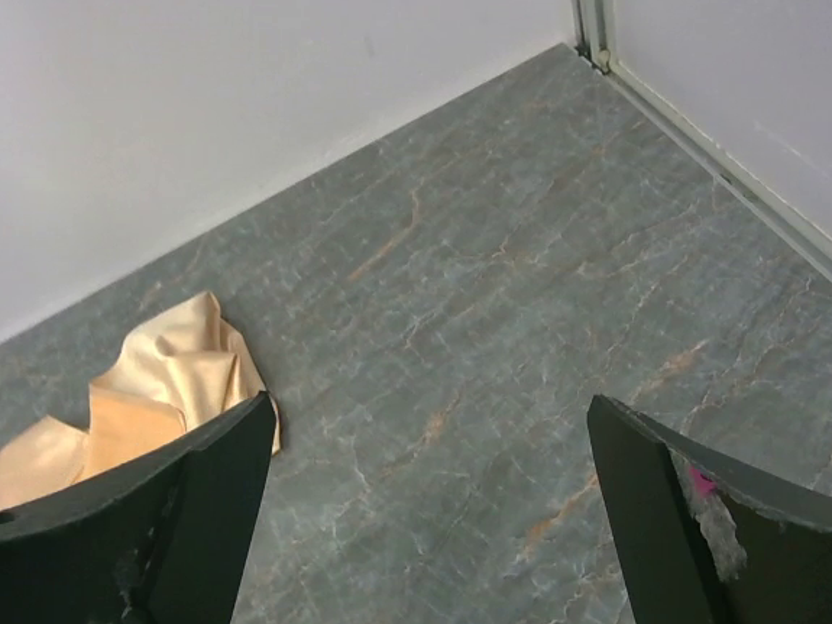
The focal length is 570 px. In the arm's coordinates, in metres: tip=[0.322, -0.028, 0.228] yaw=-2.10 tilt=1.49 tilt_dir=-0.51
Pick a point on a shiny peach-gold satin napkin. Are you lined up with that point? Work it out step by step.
Shiny peach-gold satin napkin: pixel (184, 367)
Spot straight below the gripper: (561, 578)
Offset right in the picture: about -0.240 m
Offset up in the picture: about 0.149 m
Picture right, in the arm's axes = (cos(yaw), sin(yaw)) = (cos(-2.10), sin(-2.10)) = (-0.505, -0.863)
Picture up, in the arm's axes = (-sin(yaw), cos(yaw)) = (0.863, -0.505)
Move = offset right * picture right + offset up * picture up = -0.240 * (-0.505, -0.863) + 0.149 * (0.863, -0.505) = (0.250, 0.132) m
Goal = tip + move = (0.322, -0.028) + (0.250, 0.132) = (0.572, 0.104) m
Length of the move = sqrt(0.250^2 + 0.132^2) = 0.283 m
Lined up (within 0.02 m)? 0.283 >= 0.02, so no
